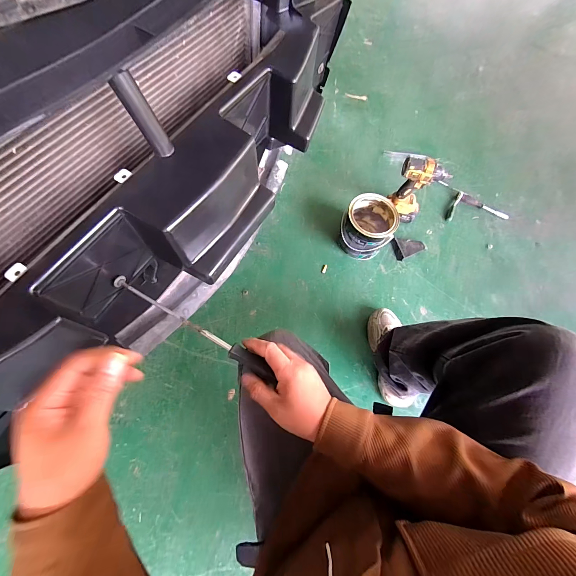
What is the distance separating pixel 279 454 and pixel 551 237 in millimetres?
1271

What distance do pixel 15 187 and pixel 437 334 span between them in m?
0.735

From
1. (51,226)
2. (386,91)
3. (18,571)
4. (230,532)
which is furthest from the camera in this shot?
(386,91)

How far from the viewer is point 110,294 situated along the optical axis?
0.436 meters

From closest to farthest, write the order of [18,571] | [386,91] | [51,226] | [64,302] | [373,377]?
[18,571] → [64,302] → [51,226] → [373,377] → [386,91]

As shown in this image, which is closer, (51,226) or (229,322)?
(51,226)

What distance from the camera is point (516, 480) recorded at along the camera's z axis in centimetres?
29.3

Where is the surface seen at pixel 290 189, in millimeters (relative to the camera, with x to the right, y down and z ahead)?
(9, -371, 1077)

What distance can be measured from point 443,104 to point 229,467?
163.2 cm

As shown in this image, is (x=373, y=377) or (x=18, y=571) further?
(x=373, y=377)

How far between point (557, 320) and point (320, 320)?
2.575ft

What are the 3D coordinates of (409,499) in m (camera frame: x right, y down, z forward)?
(0.135, 0.234, 0.316)

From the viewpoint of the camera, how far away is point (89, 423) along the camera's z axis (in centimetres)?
25.7

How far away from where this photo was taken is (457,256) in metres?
1.027

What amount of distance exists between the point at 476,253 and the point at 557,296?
30.9 cm

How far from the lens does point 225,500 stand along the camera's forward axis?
71.0 cm

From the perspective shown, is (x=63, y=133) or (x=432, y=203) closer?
(x=63, y=133)

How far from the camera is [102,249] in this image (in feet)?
1.288

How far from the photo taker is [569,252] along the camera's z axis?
3.541 feet

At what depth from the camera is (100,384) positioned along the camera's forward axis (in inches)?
10.52

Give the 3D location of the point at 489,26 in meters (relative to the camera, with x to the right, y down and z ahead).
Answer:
(1.108, -1.438, 1.563)

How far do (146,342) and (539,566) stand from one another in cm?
66.7

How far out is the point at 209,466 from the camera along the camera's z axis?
0.736m
